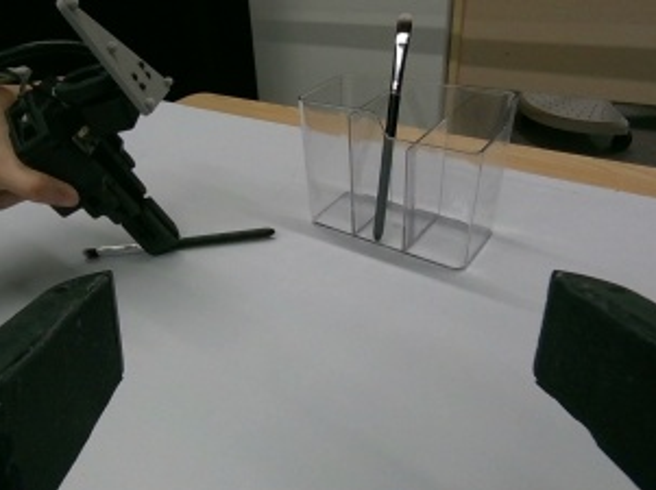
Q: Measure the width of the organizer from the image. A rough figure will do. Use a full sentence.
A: The organizer is roughly 13 cm across.
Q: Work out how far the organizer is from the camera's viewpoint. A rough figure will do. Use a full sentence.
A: The range from the camera to the organizer is 27 cm.
